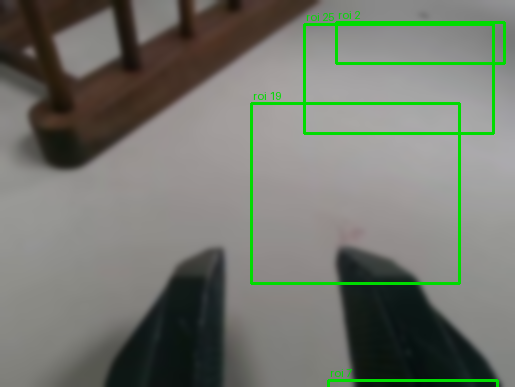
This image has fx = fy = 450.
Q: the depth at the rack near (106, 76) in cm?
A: About 19.4 centimeters
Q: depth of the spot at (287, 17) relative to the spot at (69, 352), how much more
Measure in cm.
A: About 14.5 centimeters
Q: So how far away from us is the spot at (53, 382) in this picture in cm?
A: About 11.3 centimeters
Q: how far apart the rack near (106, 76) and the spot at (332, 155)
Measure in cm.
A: About 10.3 centimeters
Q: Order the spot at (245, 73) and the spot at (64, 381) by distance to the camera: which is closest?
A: The spot at (64, 381)
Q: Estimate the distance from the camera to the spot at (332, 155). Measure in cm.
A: About 18.6 centimeters
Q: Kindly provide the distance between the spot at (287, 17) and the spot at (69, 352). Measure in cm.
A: About 21.7 centimeters
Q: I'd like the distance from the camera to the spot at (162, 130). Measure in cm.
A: About 19.4 centimeters
